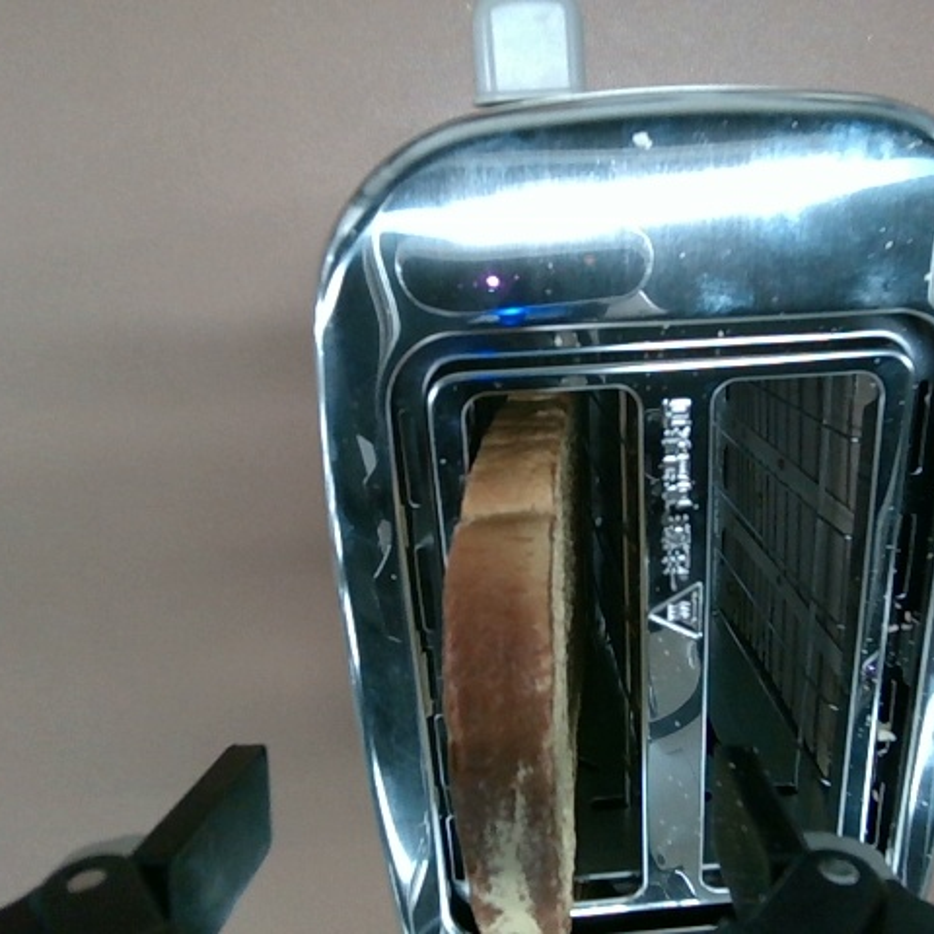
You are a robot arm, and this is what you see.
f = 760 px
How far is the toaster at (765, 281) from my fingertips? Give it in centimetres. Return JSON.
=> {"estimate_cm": 11.5}
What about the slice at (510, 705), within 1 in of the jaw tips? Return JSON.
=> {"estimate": false}
